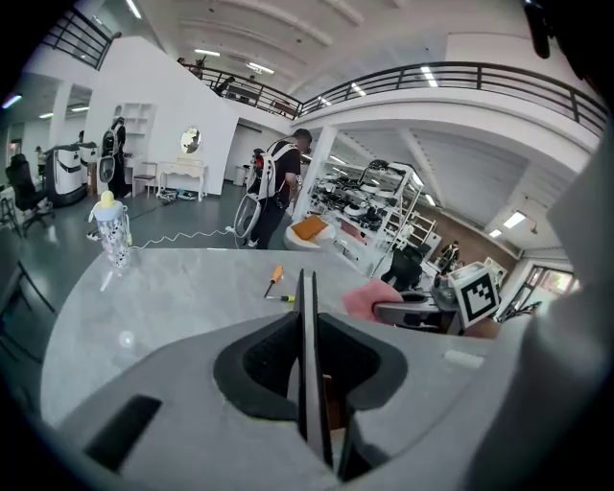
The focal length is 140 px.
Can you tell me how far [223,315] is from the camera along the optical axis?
1.068 feet

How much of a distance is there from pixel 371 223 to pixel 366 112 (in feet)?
6.262

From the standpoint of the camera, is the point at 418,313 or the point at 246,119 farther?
the point at 246,119

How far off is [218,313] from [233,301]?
58 mm

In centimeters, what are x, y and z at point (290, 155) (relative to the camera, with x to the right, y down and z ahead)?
(-15.7, -78.8, 122.1)

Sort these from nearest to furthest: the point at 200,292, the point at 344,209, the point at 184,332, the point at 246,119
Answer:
1. the point at 184,332
2. the point at 200,292
3. the point at 344,209
4. the point at 246,119

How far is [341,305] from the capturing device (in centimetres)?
52.1

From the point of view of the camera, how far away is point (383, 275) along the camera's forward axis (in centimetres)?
217.4

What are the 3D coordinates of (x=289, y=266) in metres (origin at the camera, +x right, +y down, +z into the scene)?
(-0.079, 0.112, 0.628)

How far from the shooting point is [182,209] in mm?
2133

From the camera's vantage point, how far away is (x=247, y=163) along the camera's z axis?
193.01 inches

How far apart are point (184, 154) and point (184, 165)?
236 millimetres

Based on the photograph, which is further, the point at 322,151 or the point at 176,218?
the point at 322,151

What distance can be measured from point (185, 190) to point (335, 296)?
3.733m

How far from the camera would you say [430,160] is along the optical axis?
2.442 m

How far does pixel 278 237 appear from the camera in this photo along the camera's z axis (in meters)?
2.588

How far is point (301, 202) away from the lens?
3266 mm

